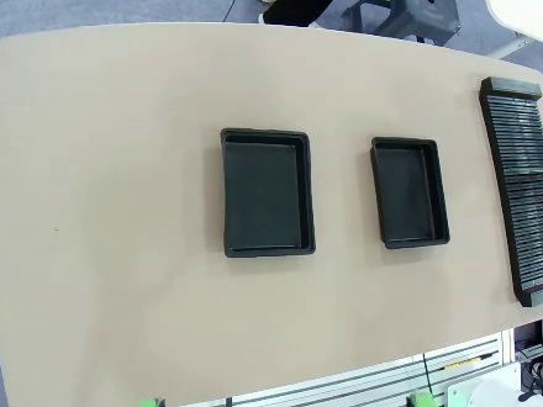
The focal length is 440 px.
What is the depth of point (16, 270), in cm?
54.8
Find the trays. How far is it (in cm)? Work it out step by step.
Pixel: (268, 193)
Opposite edges: (266, 131), (269, 256)
Size in the image = √((269 - 266)² + (256 - 131)²) = 125 px
Real size ≈ 19.0 cm
Depth = focal length × real size / size in the image = 440 × 19.0 / 125 = 66.9 cm
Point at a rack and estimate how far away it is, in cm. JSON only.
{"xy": [527, 190], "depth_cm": 84.3}
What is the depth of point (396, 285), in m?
0.747
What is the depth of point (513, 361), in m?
1.020
